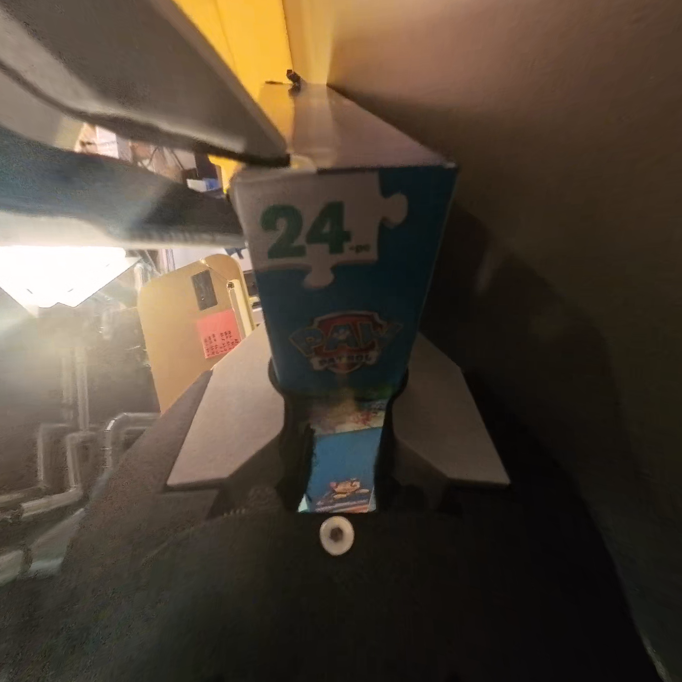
Comparing how far the blue cardboard puzzle box at <343, 287> and point <22, 379> are from the camera, the nearer is the blue cardboard puzzle box at <343, 287>.
Measured from the camera, the farther of point <427, 331> and point <555, 399> is point <427, 331>.
The z-distance from the camera to point <589, 73> is 4 cm.
Comparing how far point <131, 259> and point <469, 286> are from the camera, the nearer is point <469, 286>.
The distance between the lens and point <26, 266> is 66 cm.
